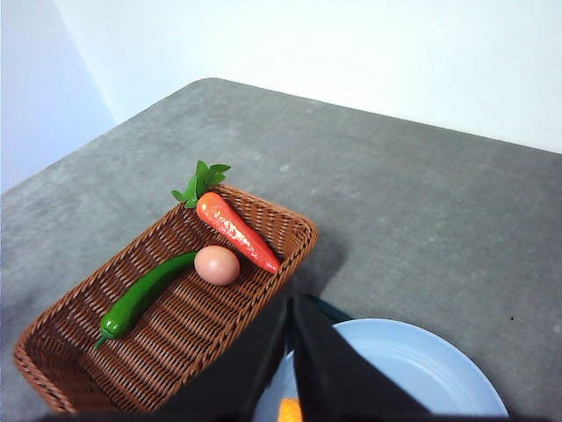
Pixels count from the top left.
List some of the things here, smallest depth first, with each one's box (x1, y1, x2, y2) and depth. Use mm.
light blue plate: [253, 319, 508, 422], 350 mm
dark green object: [95, 251, 197, 349], 422 mm
brown wicker basket: [14, 185, 318, 413], 431 mm
brown egg: [194, 245, 240, 286], 440 mm
orange object: [196, 192, 280, 273], 479 mm
red carrot: [172, 161, 280, 273], 480 mm

